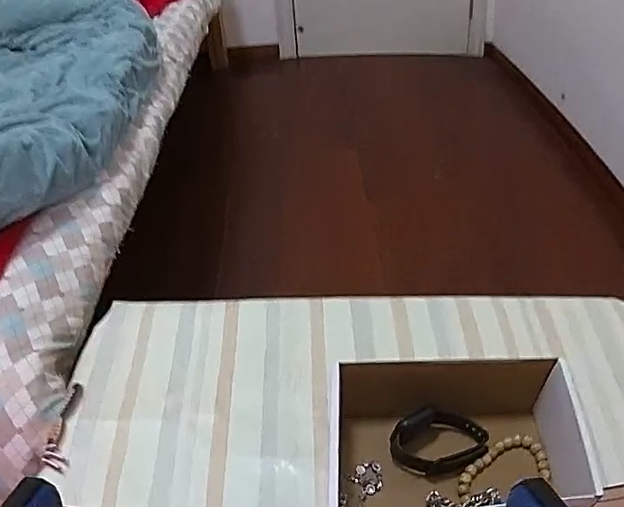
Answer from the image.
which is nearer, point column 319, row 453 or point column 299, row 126 point column 319, row 453
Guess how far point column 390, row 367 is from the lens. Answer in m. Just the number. 0.391
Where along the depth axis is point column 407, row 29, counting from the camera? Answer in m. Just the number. 2.291
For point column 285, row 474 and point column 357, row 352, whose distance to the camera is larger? point column 357, row 352
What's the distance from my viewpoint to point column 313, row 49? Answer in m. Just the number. 2.350
